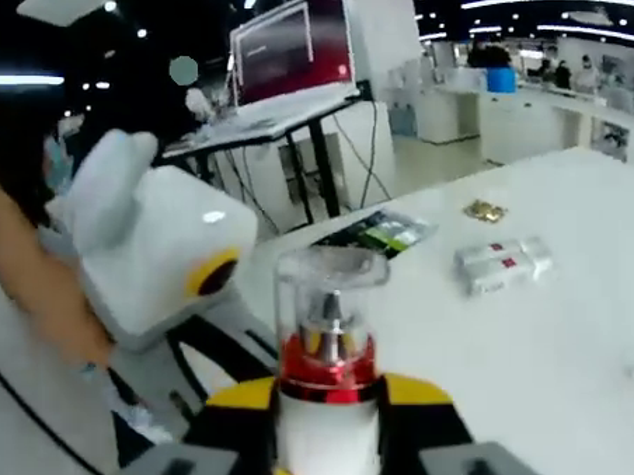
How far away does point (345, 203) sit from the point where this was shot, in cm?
213.2 cm.
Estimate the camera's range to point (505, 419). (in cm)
15.3 cm.
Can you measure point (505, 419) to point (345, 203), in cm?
201.6 cm.
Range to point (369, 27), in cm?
364.0 cm.
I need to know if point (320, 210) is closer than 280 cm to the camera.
Yes.
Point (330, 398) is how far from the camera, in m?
0.088 m.
